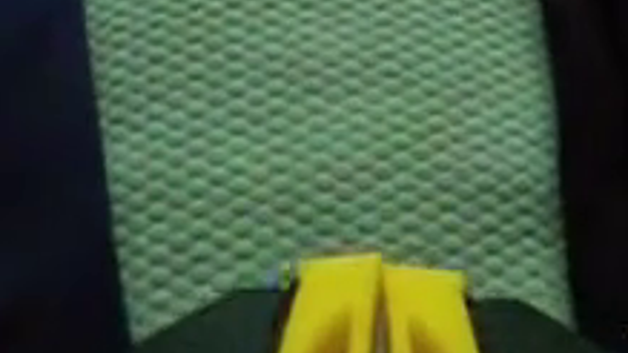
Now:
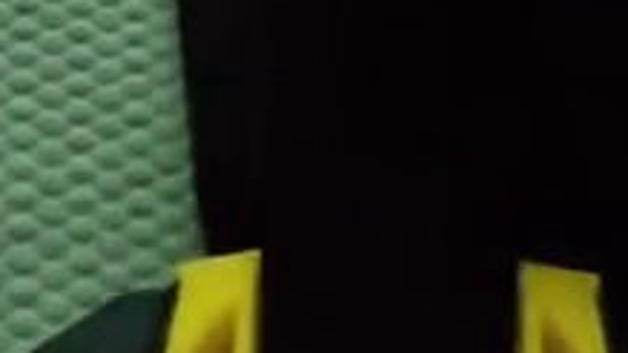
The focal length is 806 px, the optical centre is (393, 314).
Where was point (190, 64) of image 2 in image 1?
[552, 4]
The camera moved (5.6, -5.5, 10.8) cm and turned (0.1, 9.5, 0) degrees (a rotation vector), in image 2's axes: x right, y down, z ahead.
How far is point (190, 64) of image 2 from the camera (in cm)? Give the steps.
Match in image 1: (552, 4)
Lens distortion: too large to triangulate
Depth by eye: about 17.2 cm
